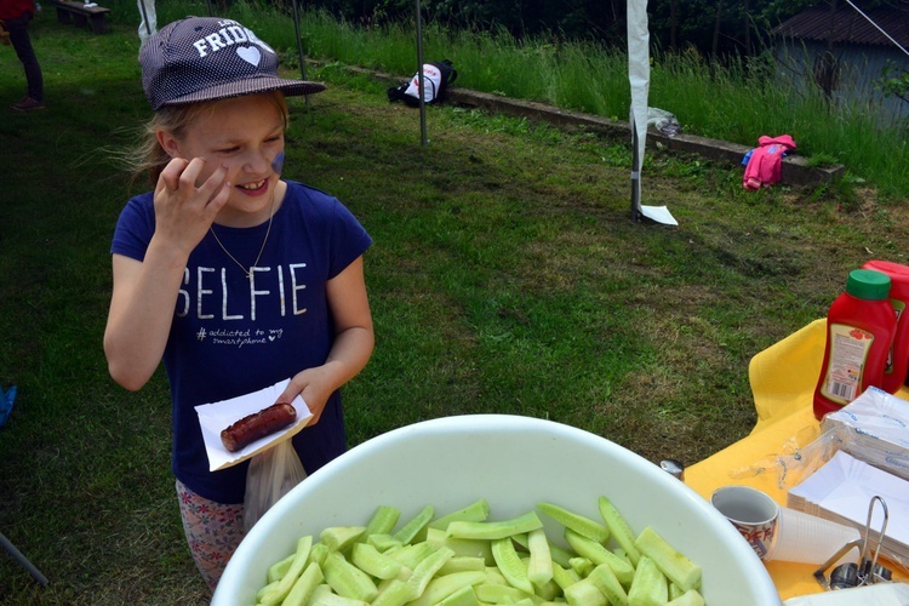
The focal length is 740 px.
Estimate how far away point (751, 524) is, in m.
1.173
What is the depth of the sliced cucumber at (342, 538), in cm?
100.9
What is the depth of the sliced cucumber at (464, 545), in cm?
104.1
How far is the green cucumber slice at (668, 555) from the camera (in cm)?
96.5
